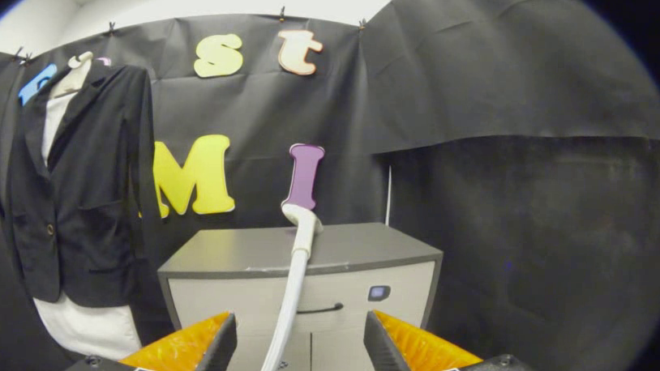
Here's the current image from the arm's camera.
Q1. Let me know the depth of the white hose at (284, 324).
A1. 32.0 cm

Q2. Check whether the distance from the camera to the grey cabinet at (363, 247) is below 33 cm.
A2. Nope

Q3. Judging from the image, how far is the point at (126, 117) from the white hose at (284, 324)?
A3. 55.5 cm

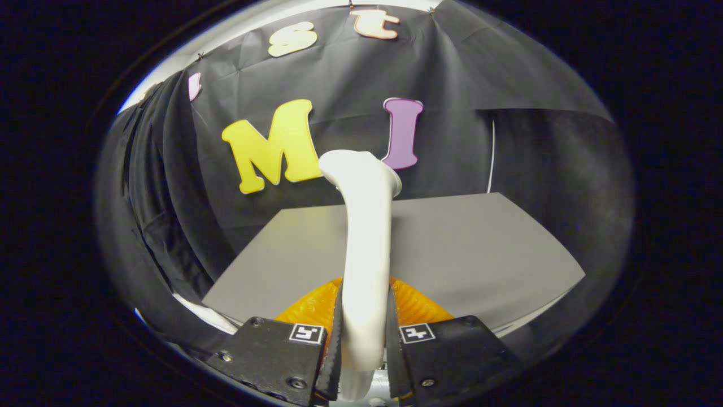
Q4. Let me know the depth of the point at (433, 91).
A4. 46.4 cm

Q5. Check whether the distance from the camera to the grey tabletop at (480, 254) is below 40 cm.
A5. Yep

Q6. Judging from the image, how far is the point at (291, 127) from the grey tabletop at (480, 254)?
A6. 61.3 cm

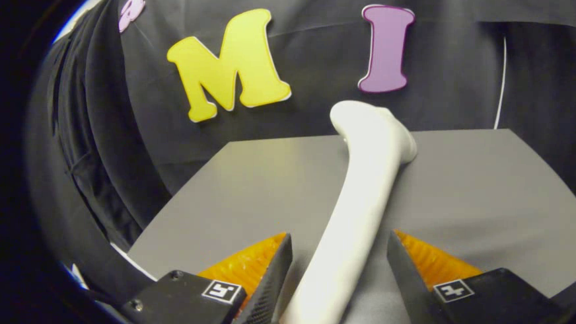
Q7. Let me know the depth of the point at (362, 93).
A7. 51.0 cm

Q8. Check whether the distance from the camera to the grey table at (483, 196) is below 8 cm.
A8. Nope

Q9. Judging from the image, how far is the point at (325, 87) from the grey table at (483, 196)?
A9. 47.9 cm

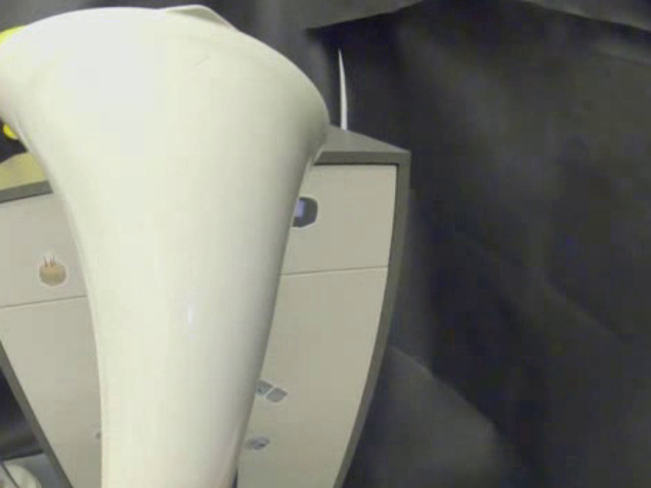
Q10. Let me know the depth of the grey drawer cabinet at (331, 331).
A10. 57.2 cm

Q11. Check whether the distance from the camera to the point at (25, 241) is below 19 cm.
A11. Nope

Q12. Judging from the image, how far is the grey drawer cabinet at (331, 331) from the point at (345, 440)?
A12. 24.4 cm

